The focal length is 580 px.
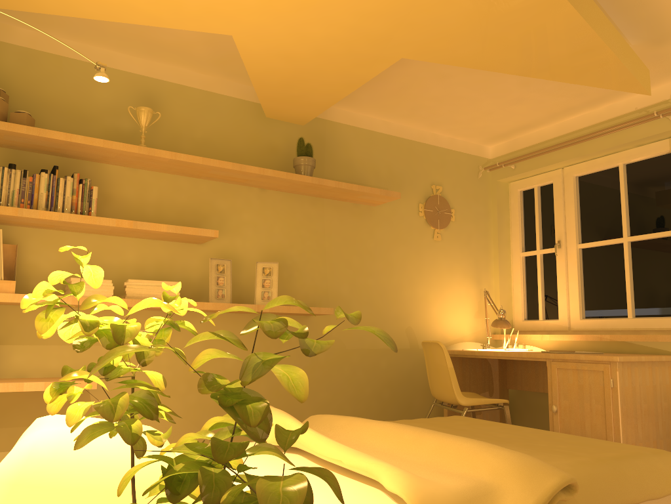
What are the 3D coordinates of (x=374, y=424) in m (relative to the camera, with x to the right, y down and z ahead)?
(0.14, 0.63, 2.13)

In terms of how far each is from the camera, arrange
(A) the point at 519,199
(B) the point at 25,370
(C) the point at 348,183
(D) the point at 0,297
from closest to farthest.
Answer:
(D) the point at 0,297, (B) the point at 25,370, (C) the point at 348,183, (A) the point at 519,199

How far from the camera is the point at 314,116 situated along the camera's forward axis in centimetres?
361

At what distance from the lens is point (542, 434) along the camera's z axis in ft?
7.58

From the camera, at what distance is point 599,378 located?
3137 mm

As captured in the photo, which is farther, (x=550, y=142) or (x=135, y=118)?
(x=550, y=142)

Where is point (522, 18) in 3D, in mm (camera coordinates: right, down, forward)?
(800, -996, 2484)

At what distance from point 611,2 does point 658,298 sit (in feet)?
6.33

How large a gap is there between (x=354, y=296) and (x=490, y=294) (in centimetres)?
132

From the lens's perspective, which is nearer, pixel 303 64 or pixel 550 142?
pixel 303 64

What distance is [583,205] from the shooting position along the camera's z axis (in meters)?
4.27

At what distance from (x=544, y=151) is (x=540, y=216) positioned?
52 centimetres

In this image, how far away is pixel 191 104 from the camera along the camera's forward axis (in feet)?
11.6

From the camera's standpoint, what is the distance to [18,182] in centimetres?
279

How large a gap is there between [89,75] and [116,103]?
0.66 feet

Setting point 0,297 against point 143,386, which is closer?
point 143,386

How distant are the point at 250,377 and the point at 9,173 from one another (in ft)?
8.73

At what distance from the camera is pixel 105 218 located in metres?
2.91

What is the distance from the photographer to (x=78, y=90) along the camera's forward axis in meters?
3.20

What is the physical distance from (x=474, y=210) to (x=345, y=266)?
1350 millimetres

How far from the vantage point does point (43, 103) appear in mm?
3103

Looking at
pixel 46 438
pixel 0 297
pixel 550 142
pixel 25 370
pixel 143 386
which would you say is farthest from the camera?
pixel 550 142

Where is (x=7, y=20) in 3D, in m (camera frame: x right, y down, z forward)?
(-1.70, -1.20, 3.02)
